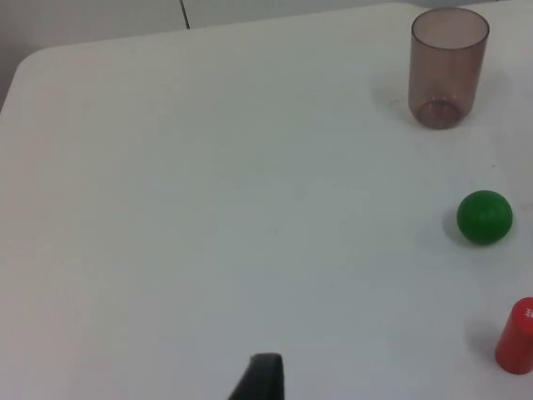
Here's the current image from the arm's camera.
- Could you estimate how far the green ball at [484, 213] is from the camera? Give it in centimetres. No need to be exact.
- ~47 centimetres.
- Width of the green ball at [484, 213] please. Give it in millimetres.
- ~43 millimetres.
